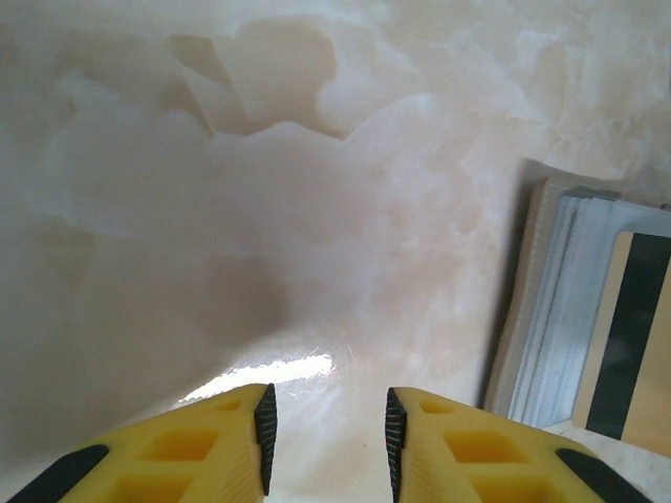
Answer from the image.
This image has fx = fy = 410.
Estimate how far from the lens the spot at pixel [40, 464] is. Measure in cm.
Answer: roughly 8.8 cm
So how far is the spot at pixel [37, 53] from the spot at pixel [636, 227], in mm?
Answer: roughly 199 mm
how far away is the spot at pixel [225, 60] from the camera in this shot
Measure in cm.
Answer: roughly 9.1 cm
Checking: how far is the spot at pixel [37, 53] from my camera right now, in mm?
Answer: roughly 75 mm
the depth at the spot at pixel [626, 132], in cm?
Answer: roughly 17.4 cm
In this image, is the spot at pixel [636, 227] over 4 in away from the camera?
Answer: yes
